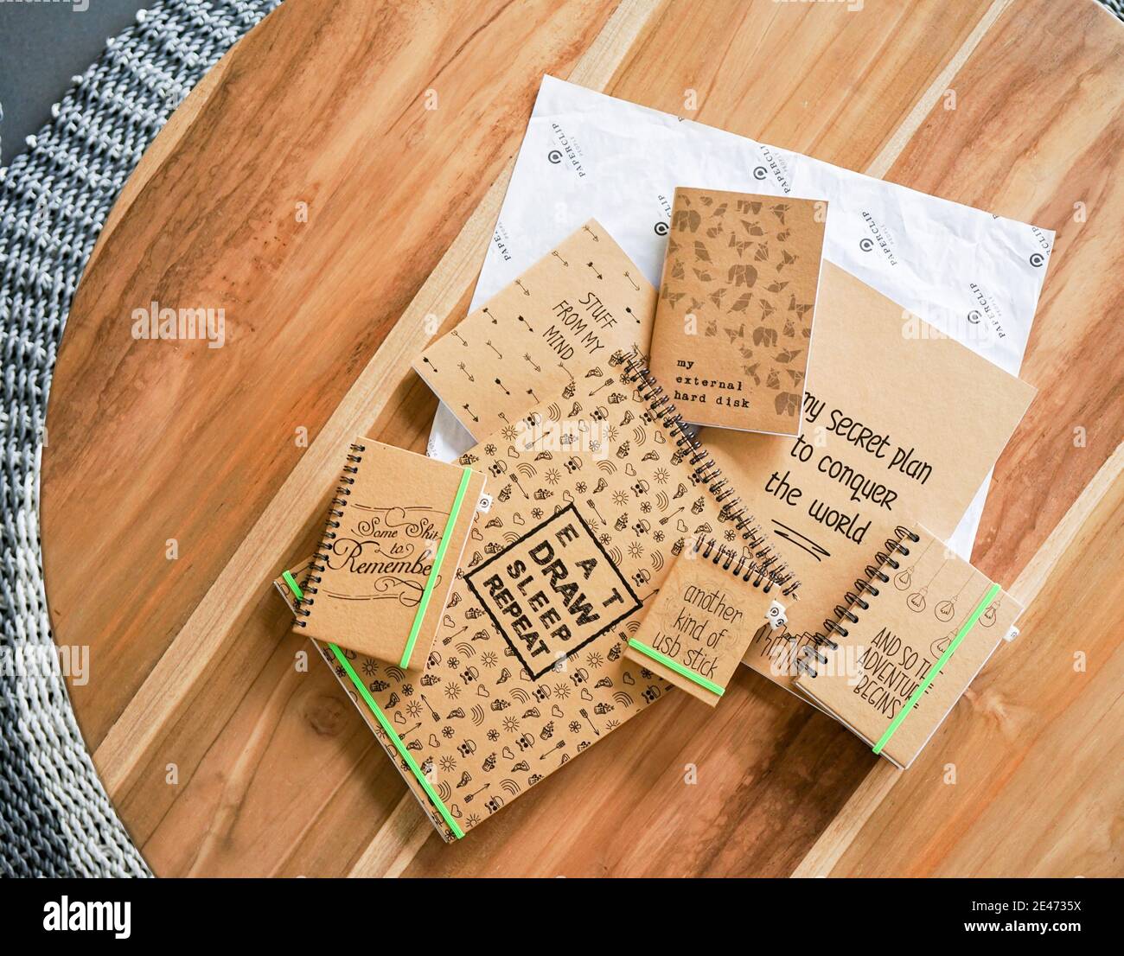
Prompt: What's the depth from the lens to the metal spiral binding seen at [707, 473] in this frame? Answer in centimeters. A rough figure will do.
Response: The depth is 78cm.

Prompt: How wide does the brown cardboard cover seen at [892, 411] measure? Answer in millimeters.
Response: Around 201mm across.

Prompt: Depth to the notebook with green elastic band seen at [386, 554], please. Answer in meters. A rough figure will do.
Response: Roughly 0.76m.

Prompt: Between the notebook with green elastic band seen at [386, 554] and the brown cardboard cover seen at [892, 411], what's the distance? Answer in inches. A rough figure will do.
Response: Around 15in.

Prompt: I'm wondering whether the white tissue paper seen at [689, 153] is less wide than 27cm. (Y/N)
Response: N

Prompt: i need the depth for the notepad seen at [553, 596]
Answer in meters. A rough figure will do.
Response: It's about 0.77m away.

